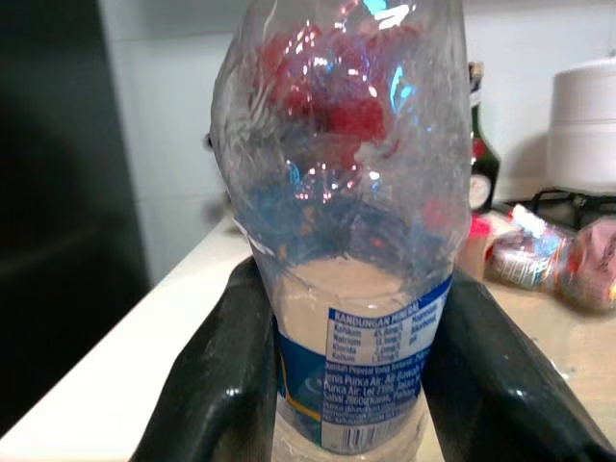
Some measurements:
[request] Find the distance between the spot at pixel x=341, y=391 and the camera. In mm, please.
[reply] About 69 mm.
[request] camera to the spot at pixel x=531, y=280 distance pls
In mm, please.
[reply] About 319 mm.
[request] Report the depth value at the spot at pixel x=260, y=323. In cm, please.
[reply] About 6.7 cm.
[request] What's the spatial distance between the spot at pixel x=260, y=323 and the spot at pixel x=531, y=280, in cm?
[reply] About 31.7 cm.
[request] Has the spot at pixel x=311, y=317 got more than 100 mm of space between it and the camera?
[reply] No.
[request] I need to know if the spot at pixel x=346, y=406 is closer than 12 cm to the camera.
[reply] Yes.
